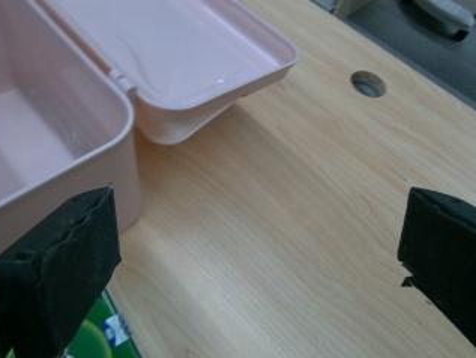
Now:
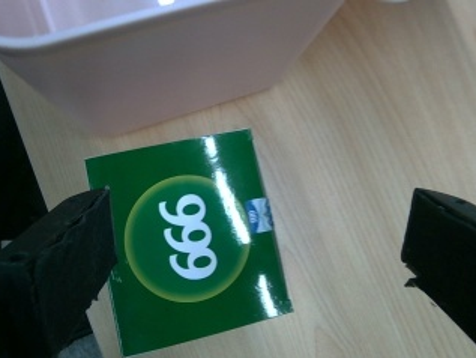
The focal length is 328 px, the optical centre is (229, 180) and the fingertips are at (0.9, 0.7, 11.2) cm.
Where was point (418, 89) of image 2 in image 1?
[254, 180]
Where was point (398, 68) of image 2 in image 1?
[233, 171]
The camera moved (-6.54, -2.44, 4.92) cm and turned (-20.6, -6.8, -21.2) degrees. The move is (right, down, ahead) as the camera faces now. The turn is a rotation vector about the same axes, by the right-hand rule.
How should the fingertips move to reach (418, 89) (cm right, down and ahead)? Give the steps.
In image 1: (254, 180)
Lens distortion: small
Without the rotation = (254, 180) rotated by (20.6, 6.8, 21.2) degrees = (317, 76)
Disparity in x = 317 - 418 = -101 px
Pixels from centre = 317 - 229 = 88 px
Depth = (focal length * move right - pixels from centre * move ahead) / disparity = (328 * (-6.54) - 88 * 4.92) / (-101) = (-2145.12 - 432.96) / (-101) = -2578.08 / (-101) = 25.5 cm
Right of the camera ≈ 14.9 cm
Down from the camera ≈ -7.1 cm
From the fingertips = (right, down, depth) - fingertips = (14.9, -7.1, 25.5) - (0.9, 0.7, 11.2) = (14.0, -7.8, 14.3) cm
Between the fingers? no
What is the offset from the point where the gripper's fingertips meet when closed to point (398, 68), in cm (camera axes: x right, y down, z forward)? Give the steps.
In image 1: (233, 171)
Lens distortion: small
Without the rotation = (233, 171) rotated by (20.6, 6.8, 21.2) degrees = (300, 58)
Disparity in x = 300 - 398 = -98 px
Pixels from centre = 300 - 229 = 71 px
Depth = (focal length * move right - pixels from centre * move ahead) / disparity = (328 * (-6.54) - 71 * 4.92) / (-98) = (-2145.12 - 349.32) / (-98) = -2494.44 / (-98) = 25.5 cm
Right of the camera ≈ 13.3 cm
Down from the camera ≈ -8.8 cm
From the fingertips = (right, down, depth) - fingertips = (13.3, -8.8, 25.5) - (0.9, 0.7, 11.2) = (12.4, -9.5, 14.3) cm
Between the fingers? no
